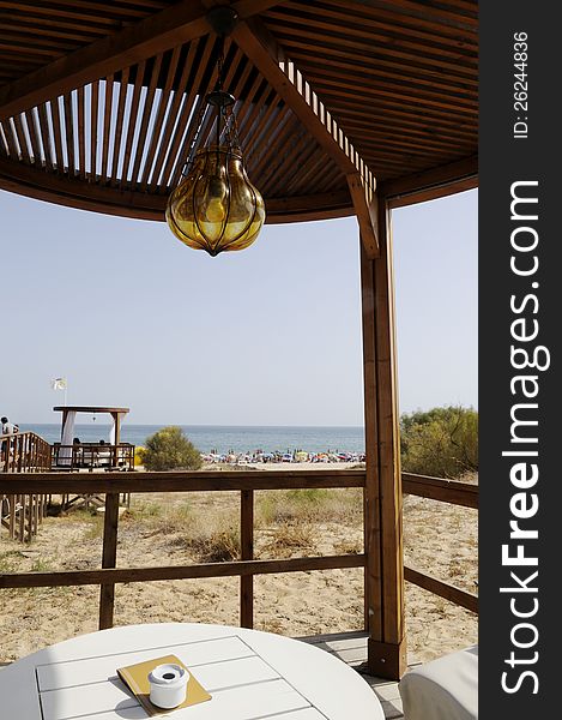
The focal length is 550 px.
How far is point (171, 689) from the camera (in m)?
1.251
